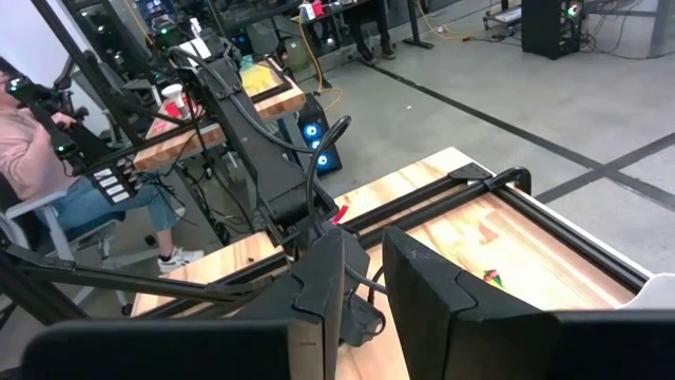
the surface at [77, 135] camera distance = 1.5 m
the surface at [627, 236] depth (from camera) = 1.4 m
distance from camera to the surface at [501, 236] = 0.5 m
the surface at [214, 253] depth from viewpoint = 0.7 m
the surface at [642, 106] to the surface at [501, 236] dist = 2.3 m
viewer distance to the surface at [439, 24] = 4.8 m
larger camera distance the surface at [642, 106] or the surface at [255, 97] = the surface at [642, 106]
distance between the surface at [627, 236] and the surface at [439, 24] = 4.2 m
